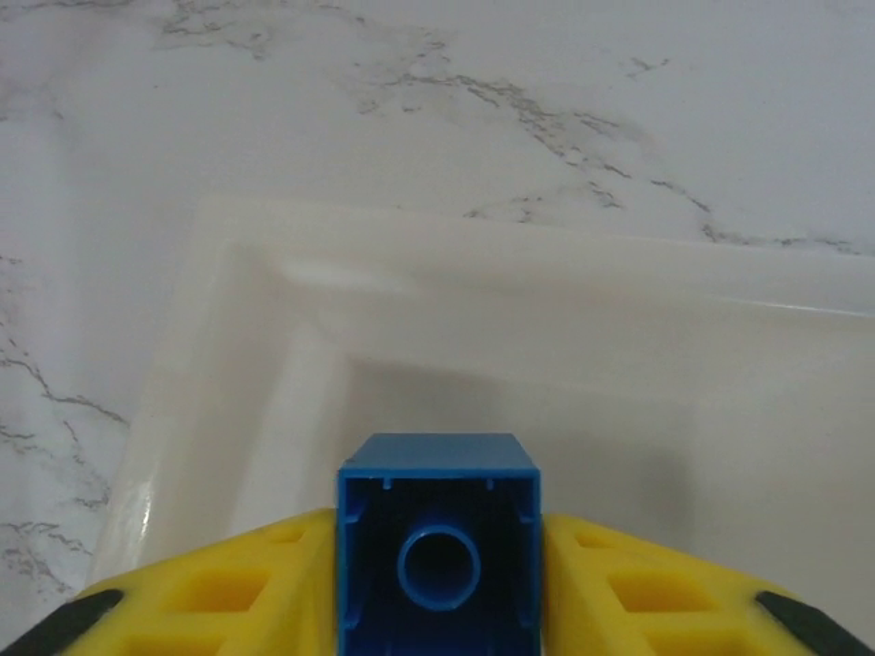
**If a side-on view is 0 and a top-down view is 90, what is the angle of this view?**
73°

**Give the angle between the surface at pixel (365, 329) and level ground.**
1°

